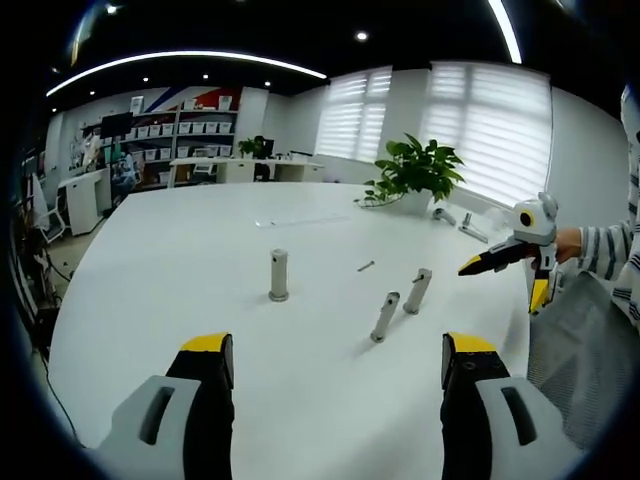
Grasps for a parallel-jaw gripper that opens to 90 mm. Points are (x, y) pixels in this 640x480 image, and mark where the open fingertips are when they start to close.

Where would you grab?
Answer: [[254, 272], [301, 274]]

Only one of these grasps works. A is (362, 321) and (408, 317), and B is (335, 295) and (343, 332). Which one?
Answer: A

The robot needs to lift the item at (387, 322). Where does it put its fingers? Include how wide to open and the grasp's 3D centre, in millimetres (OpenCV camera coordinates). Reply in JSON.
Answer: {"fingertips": [[366, 317], [402, 316]], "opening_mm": 43, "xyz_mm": [54, 77, 215]}

